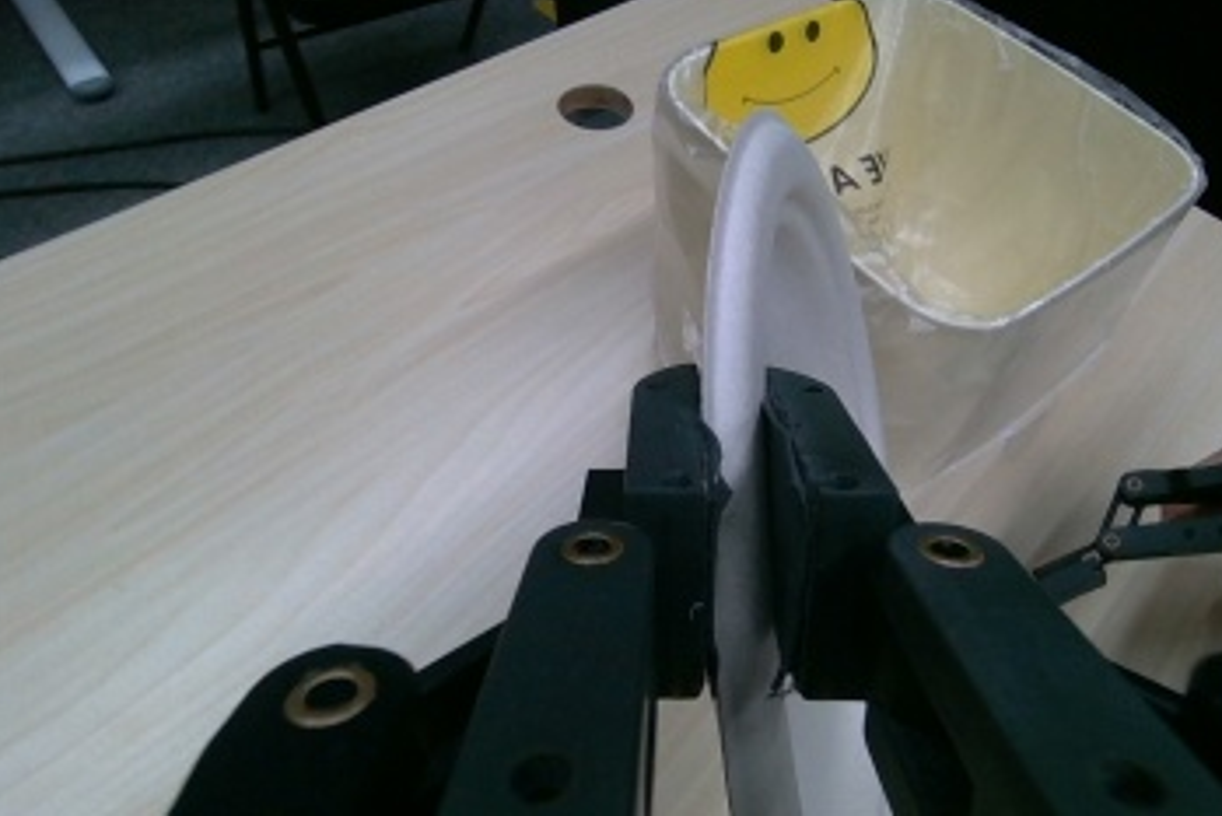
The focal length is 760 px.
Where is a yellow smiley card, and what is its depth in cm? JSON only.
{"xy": [796, 68], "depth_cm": 31.8}
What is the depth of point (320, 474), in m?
0.332
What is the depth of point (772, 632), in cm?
9.2
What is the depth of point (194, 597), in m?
0.296
